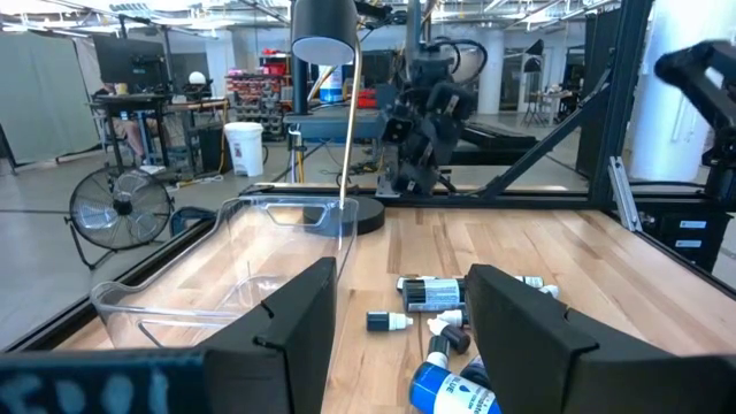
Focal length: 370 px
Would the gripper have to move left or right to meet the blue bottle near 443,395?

right

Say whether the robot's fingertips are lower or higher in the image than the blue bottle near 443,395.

Higher

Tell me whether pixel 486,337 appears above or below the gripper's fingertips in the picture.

Below

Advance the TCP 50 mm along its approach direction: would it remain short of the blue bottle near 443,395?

Yes

